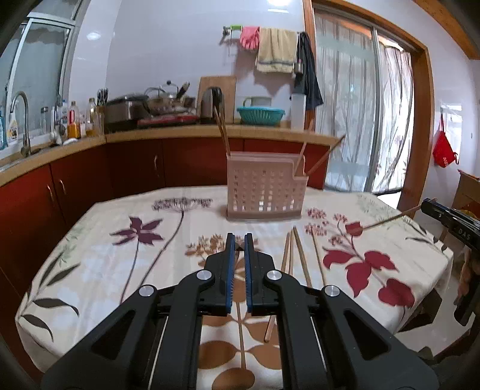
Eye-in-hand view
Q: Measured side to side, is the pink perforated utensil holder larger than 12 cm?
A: Yes.
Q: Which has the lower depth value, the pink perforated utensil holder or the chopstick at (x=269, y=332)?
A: The chopstick.
